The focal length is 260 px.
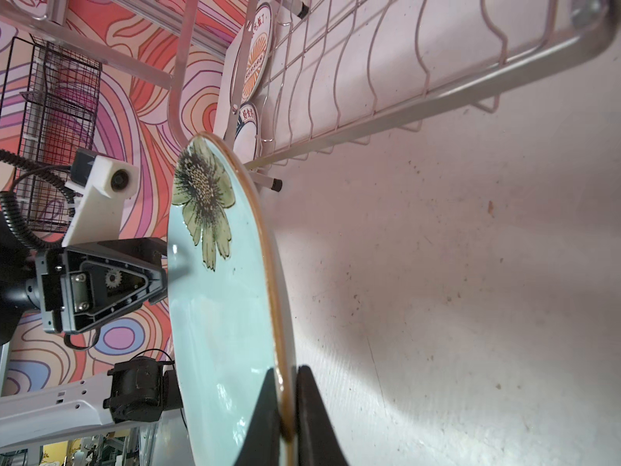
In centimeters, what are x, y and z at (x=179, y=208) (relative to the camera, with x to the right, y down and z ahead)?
(-9.9, -1.7, 18.6)

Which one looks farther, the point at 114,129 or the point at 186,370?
the point at 114,129

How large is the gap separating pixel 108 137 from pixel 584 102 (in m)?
0.818

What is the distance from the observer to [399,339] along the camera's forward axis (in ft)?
0.625

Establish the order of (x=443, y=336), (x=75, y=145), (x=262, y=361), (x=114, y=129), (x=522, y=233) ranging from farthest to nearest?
1. (x=114, y=129)
2. (x=75, y=145)
3. (x=443, y=336)
4. (x=522, y=233)
5. (x=262, y=361)

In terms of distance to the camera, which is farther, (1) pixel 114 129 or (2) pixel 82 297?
(1) pixel 114 129

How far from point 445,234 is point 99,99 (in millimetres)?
803

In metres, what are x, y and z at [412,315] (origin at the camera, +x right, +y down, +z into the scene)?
(0.068, 0.053, 0.186)

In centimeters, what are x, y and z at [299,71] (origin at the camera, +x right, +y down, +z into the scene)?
(-1.7, -20.0, 34.4)

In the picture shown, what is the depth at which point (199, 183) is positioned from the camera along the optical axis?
0.510 feet

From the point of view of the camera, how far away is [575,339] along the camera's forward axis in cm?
12.7

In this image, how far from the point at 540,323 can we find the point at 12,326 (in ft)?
1.389

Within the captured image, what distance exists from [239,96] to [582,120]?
518 mm

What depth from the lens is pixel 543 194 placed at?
0.466ft

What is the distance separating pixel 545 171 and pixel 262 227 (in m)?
0.145

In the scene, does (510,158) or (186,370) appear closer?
(510,158)

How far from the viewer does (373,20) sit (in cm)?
24.8

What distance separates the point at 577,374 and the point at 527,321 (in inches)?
0.92

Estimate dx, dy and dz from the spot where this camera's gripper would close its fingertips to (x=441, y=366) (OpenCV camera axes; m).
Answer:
(0.089, 0.026, 0.074)

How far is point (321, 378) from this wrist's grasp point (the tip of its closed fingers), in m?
0.171

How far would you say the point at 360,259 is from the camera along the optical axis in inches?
9.00

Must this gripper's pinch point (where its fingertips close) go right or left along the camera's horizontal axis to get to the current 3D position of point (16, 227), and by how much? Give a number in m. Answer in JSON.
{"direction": "left", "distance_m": 0.227}

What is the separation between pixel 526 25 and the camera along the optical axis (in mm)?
155

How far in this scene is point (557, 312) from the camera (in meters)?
0.132

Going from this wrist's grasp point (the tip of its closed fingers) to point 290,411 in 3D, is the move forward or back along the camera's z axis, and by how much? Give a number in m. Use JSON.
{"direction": "back", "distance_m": 0.021}

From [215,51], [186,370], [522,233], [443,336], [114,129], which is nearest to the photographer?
[522,233]

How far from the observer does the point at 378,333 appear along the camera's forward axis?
0.205 m
